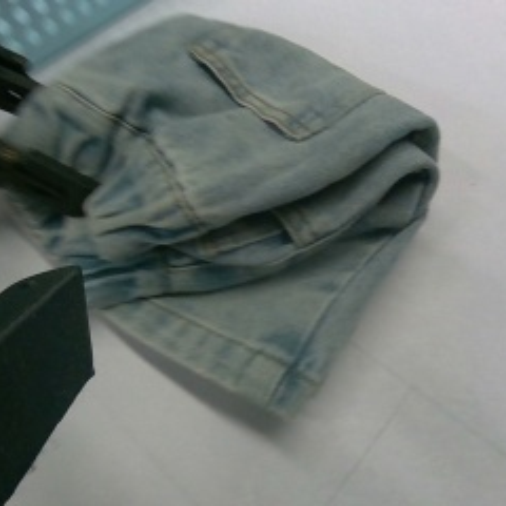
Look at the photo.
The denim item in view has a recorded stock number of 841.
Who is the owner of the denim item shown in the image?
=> The owner of the denim item cannot be determined from the photograph.
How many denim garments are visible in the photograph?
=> One garment.
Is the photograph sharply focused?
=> No, the photograph appears soft and somewhat blurred.
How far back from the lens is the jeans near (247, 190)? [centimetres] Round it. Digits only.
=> 18
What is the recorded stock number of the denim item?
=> The recorded stock number of the denim item is 841.
